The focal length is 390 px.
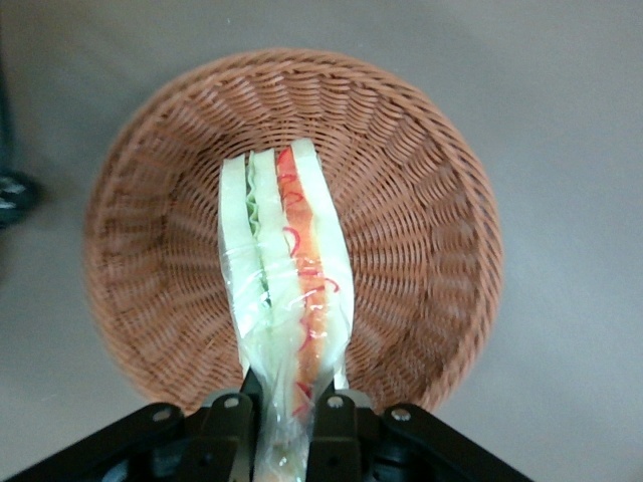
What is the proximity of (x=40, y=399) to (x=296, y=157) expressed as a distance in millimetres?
361

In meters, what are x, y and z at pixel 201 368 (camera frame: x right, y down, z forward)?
(-0.101, 0.100, 0.319)

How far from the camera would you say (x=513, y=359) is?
334 mm

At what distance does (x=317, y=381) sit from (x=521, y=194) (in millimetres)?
257

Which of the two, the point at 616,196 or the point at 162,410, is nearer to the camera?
the point at 162,410

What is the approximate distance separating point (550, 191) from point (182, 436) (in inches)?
12.38

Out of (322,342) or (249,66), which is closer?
(322,342)

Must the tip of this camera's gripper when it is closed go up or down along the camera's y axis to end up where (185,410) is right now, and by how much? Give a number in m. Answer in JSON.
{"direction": "down", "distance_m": 0.073}

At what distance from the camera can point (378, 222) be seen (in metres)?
0.301

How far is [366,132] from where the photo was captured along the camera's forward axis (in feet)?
0.952

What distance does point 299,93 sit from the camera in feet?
0.888

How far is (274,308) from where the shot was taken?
0.142 metres

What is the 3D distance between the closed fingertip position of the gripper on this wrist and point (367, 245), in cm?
15.6

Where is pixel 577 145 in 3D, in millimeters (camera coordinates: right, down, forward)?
(199, -79, 304)

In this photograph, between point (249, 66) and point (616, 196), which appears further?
point (616, 196)

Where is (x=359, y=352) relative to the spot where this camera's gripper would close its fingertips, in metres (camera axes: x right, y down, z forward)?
(0.041, 0.035, 0.156)

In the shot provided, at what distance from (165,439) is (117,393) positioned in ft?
0.989

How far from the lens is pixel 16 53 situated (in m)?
0.309

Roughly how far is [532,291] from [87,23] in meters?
0.418

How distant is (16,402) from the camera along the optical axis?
14.13 inches

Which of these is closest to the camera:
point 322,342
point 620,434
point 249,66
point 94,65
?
point 322,342

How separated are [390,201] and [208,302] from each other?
0.548 ft

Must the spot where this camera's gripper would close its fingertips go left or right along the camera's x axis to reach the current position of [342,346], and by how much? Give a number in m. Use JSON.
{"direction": "right", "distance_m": 0.018}

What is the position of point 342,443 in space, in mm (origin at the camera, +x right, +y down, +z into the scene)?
(4, 46, 91)

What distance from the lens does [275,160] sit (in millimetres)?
171

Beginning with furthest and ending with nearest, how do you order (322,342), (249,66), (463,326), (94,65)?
(94,65) > (463,326) > (249,66) > (322,342)

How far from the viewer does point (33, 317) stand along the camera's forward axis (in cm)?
34.5
